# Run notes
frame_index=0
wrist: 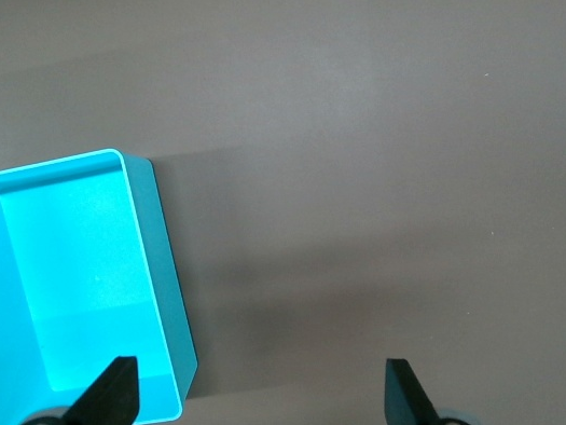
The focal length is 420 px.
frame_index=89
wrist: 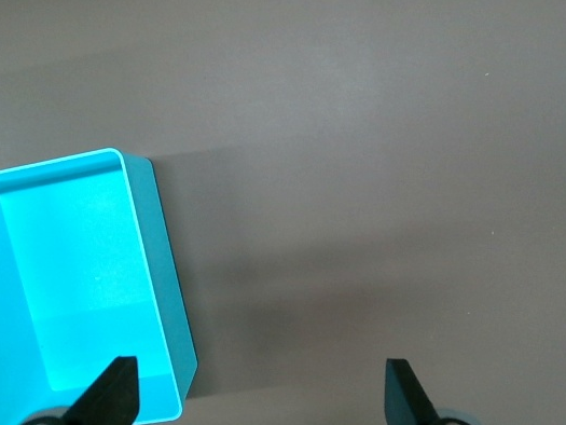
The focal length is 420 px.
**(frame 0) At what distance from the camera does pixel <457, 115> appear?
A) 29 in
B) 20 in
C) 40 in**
B

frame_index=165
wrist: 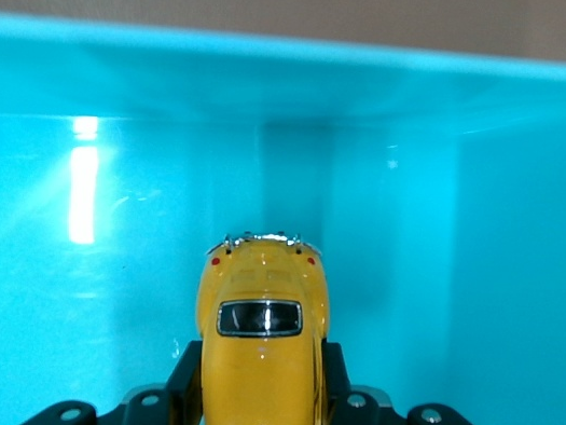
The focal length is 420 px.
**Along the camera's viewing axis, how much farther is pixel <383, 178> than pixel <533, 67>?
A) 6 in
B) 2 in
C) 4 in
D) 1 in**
C

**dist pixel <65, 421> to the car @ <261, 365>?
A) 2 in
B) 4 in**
A

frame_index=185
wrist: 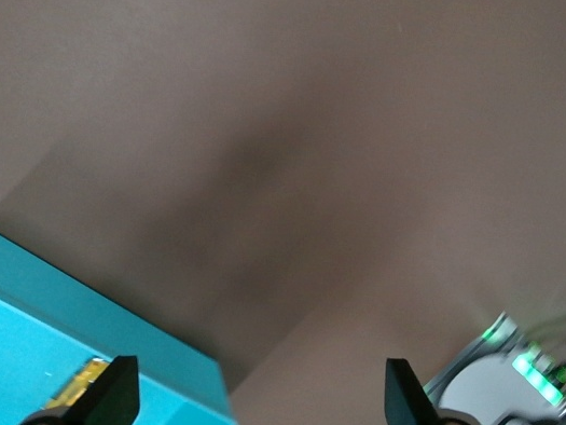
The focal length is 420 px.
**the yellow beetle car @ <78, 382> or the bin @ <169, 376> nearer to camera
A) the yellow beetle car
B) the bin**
B

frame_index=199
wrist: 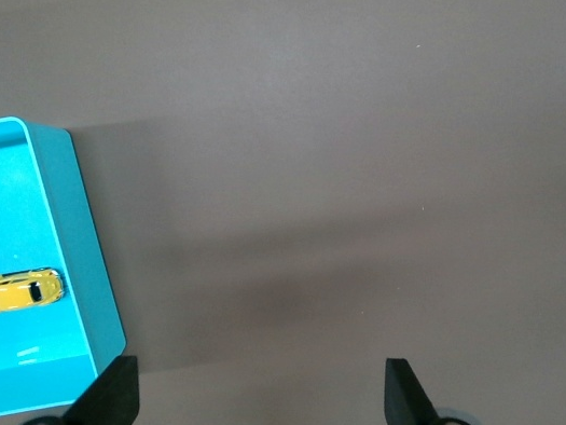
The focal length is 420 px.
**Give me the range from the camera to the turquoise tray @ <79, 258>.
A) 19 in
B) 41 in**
A

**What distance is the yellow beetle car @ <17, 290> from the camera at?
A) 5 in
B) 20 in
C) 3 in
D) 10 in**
B

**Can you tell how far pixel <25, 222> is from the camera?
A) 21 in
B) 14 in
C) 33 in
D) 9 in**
A

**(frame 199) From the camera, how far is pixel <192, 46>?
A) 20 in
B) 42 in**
A

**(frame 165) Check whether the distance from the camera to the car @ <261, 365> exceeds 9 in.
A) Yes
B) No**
B

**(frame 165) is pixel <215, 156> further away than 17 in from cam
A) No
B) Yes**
A

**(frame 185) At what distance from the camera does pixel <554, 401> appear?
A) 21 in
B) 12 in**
A

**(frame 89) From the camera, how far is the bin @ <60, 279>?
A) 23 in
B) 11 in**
A

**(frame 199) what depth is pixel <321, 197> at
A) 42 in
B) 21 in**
B

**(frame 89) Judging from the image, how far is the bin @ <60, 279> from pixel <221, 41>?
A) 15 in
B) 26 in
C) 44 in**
A

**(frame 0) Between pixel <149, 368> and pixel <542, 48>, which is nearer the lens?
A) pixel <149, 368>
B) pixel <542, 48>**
B

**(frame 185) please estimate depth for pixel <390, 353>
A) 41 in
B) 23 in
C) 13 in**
B

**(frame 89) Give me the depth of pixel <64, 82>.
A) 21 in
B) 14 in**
A

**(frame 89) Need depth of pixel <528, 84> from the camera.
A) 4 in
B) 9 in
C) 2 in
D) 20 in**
D

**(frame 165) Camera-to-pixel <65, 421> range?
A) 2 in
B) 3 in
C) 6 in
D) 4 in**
D

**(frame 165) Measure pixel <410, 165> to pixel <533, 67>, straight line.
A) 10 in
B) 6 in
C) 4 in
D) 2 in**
C

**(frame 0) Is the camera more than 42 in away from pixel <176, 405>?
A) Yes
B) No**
B

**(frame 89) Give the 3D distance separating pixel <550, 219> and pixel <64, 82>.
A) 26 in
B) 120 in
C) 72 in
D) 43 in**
A

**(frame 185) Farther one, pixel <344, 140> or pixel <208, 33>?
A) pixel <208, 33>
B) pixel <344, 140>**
B

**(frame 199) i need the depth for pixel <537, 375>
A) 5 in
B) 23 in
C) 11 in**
B

